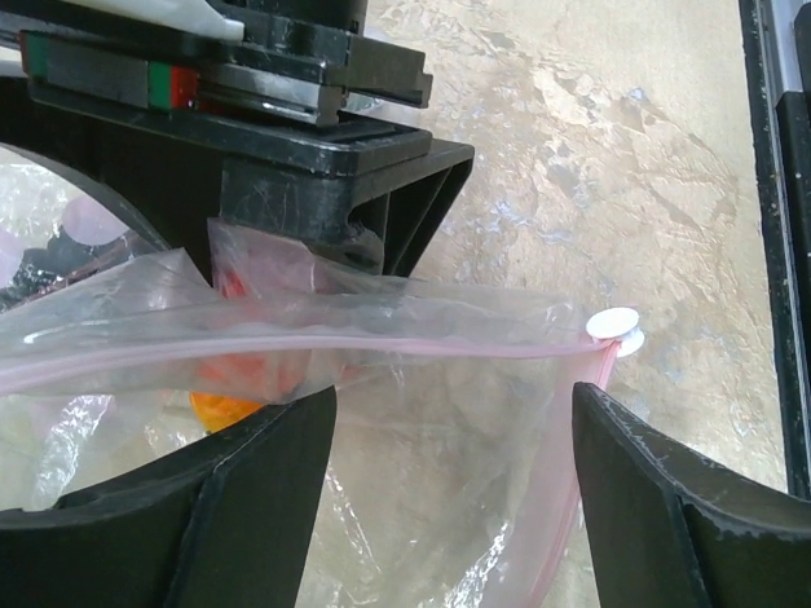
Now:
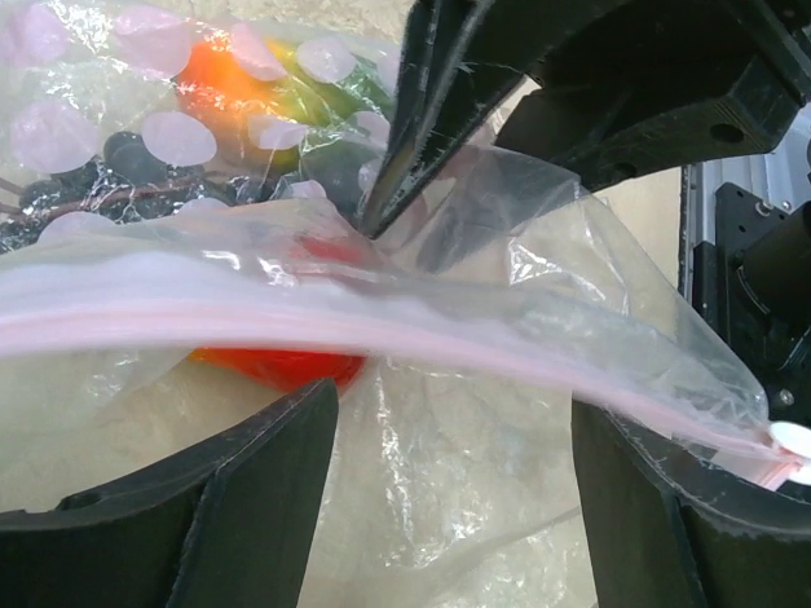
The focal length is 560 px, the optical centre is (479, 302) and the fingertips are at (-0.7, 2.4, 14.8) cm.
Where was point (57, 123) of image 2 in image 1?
out of view
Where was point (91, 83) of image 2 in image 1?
out of view
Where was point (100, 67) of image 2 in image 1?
[4, 176]
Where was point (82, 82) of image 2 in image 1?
out of view
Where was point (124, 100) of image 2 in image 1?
[31, 199]
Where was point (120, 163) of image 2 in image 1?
[58, 260]
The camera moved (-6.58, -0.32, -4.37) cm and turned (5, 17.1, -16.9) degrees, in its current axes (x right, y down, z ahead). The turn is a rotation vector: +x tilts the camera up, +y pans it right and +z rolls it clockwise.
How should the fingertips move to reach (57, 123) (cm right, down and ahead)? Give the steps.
Same point in image 1: out of view, so can't triangulate
Depth by eye ≈ 19.8 cm
Right of the camera ≈ -15.1 cm
Down from the camera ≈ -6.4 cm
Offset = (right, down, depth) - fingertips = (-15.1, -6.4, 19.8) - (-0.7, 2.4, 14.8) = (-14.4, -8.8, 5.0) cm
Would closing now pinch that exact spot? no
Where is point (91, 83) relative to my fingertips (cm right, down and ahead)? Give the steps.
Same point in image 1: out of view, so can't triangulate
Depth by eye ≈ 20.6 cm
Right of the camera ≈ -14.5 cm
Down from the camera ≈ -8.2 cm
Offset = (right, down, depth) - fingertips = (-14.5, -8.2, 20.6) - (-0.7, 2.4, 14.8) = (-13.8, -10.6, 5.8) cm
Would closing now pinch that exact spot? no
